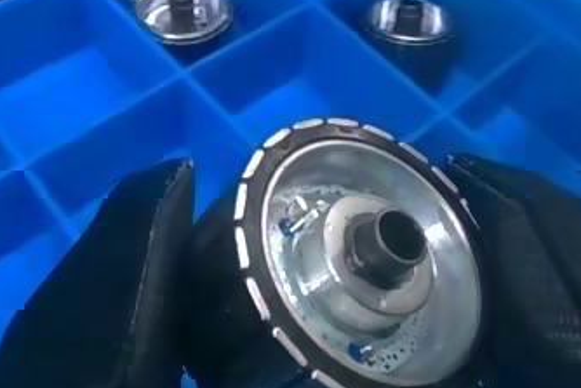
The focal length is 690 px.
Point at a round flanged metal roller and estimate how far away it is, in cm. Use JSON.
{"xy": [334, 322], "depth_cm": 7.8}
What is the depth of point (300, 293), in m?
0.078
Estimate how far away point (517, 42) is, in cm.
22.1
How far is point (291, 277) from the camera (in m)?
0.079
